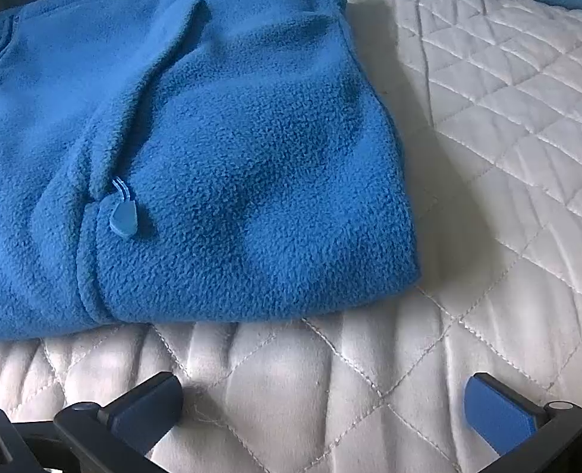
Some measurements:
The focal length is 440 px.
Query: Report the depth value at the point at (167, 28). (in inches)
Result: 8.8 inches
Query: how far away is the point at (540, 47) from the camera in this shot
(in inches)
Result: 10.7 inches
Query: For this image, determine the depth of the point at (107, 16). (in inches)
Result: 10.6 inches
